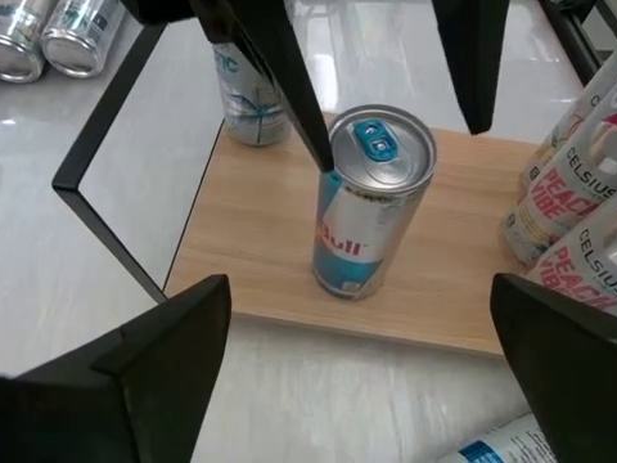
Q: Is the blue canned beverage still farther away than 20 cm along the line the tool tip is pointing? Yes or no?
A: No.
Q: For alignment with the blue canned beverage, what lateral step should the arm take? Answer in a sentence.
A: The lateral offset of the blue canned beverage from the gripper fingertips is 0.9 cm right.
